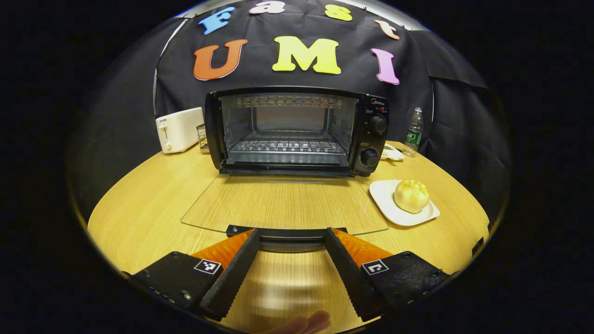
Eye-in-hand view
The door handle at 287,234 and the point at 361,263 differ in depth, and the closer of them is the point at 361,263.
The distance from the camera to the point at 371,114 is 207 mm.
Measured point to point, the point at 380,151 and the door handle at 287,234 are 228 mm apart.
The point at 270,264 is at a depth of 128 mm.
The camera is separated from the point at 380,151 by 243 mm.
